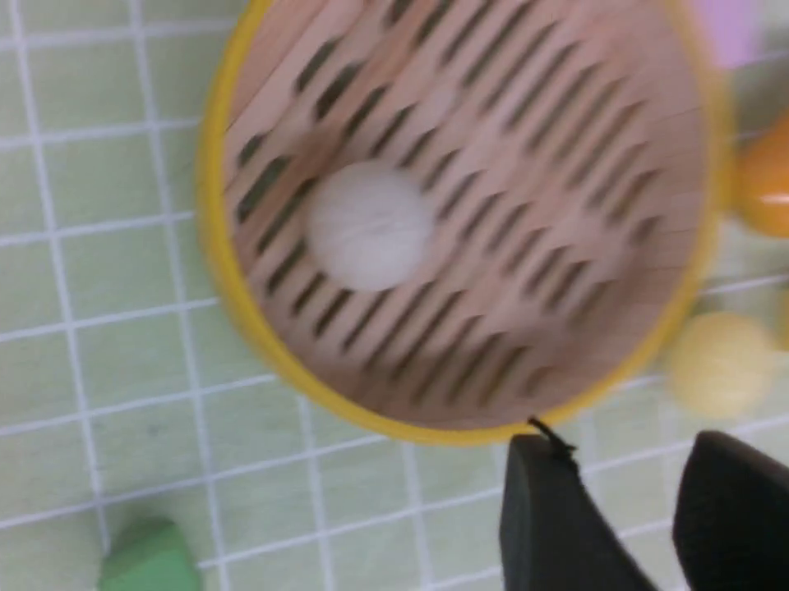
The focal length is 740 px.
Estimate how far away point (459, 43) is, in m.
0.382
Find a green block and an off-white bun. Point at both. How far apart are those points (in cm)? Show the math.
Green block: pixel (149, 565), depth ~ 31.8 cm
Off-white bun: pixel (371, 218), depth ~ 32.2 cm
Difference across the image ~ 17.7 cm
Depth difference = 32.2 - 31.8 = 0.4 cm
Total distance = sqrt(difference across the image**2 + depth difference**2) = sqrt(17.7**2 + 0.4**2) = 17.7 cm
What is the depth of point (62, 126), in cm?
34.3
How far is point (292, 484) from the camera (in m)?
0.371
